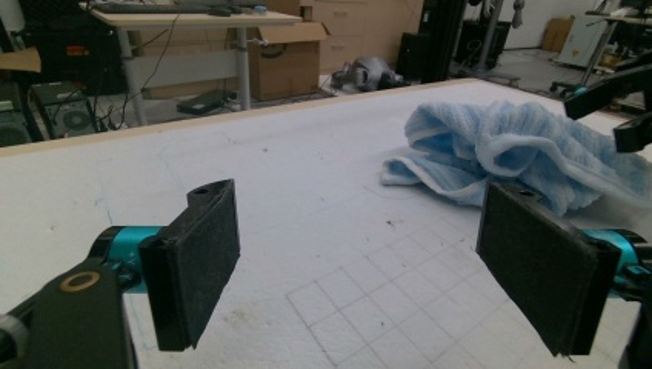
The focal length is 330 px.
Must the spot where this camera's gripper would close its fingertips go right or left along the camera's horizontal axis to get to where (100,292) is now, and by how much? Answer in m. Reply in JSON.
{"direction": "left", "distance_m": 0.049}

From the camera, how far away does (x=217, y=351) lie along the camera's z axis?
157 mm

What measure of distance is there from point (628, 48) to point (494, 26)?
51.00 inches

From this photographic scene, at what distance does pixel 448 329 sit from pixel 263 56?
2.295m

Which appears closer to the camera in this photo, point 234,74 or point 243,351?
point 243,351

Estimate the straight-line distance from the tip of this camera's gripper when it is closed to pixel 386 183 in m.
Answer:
0.191

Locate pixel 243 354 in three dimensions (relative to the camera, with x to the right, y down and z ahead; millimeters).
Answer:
(-39, 80, 157)

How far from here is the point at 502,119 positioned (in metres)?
0.271

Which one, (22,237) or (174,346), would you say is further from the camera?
(22,237)

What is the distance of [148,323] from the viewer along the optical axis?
0.167 metres

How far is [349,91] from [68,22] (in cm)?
179.1

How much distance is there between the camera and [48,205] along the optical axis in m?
0.243

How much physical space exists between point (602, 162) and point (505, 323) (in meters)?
0.181

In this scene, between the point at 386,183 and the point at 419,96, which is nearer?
the point at 386,183

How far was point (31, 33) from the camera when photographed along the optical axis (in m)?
1.805

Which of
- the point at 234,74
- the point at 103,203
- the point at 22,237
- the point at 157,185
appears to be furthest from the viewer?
the point at 234,74

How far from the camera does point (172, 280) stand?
6.7 cm

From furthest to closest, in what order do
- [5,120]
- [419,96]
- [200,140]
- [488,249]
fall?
[5,120] > [419,96] > [200,140] > [488,249]

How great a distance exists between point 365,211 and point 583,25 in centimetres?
465.3

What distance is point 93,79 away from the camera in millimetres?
1949

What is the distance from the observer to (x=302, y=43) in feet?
7.603

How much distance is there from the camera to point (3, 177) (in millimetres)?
271

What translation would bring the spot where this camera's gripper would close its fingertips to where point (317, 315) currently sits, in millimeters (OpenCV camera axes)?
(-14, 62, 64)

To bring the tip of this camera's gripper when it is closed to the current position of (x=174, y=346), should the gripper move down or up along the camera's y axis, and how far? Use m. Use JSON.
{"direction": "down", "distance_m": 0.027}

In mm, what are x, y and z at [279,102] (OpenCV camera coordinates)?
(-337, -589, 2386)

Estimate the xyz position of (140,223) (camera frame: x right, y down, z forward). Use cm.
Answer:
(-13.0, 2.7, 23.2)

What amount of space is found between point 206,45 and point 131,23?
675 millimetres
